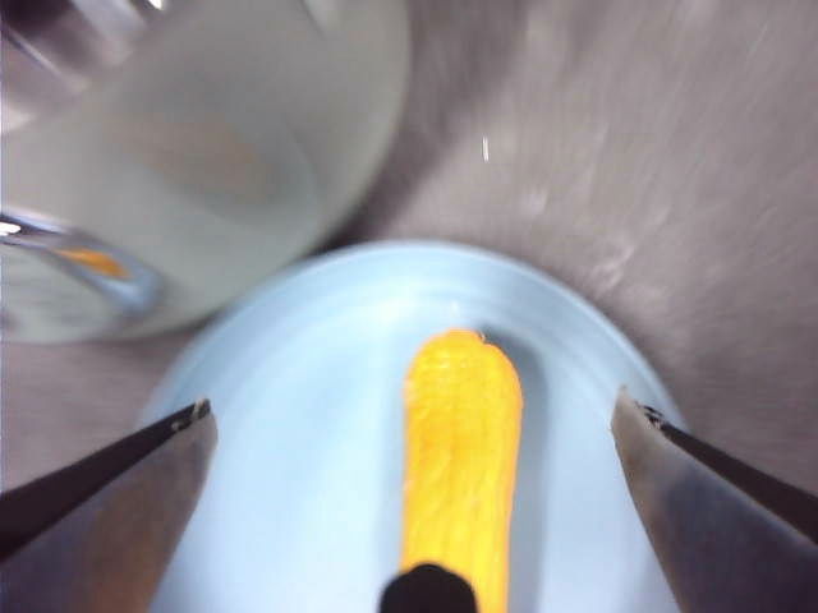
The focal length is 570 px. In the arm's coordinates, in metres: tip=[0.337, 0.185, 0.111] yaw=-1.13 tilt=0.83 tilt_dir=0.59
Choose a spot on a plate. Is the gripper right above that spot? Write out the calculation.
Plate: at (294, 423)
Going straight down, the gripper lands at: (446, 462)
Offset right in the picture ≈ -0.065 m
Offset up in the picture ≈ 0.023 m
Picture right, in the arm's axes = (cos(yaw), sin(yaw)) = (cos(-1.13), sin(-1.13)) = (0.427, -0.904)
Picture up, in the arm's axes = (-sin(yaw), cos(yaw)) = (0.904, 0.427)
Move = offset right * picture right + offset up * picture up = -0.065 * (0.427, -0.904) + 0.023 * (0.904, 0.427) = (-0.007, 0.069) m
Target = tip + move = (0.337, 0.185) + (-0.007, 0.069) = (0.330, 0.254) m
Length of the move = sqrt((-0.007)^2 + 0.069^2) = 0.069 m
Lined up (within 0.02 m)? 0.069 >= 0.02, so no
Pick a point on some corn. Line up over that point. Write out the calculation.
Corn: at (460, 446)
Going straight down, the gripper lands at: (446, 462)
Offset right in the picture ≈ 0.005 m
Offset up in the picture ≈ 0.004 m
Picture right, in the arm's axes = (cos(yaw), sin(yaw)) = (cos(-1.13), sin(-1.13)) = (0.427, -0.904)
Picture up, in the arm's axes = (-sin(yaw), cos(yaw)) = (0.904, 0.427)
Move = offset right * picture right + offset up * picture up = 0.005 * (0.427, -0.904) + 0.004 * (0.904, 0.427) = (0.006, -0.003) m
Target = tip + move = (0.337, 0.185) + (0.006, -0.003) = (0.343, 0.182) m
Length of the move = sqrt(0.006^2 + (-0.003)^2) = 0.007 m
Lined up before moving (within 0.02 m)? 0.007 < 0.02, so yes
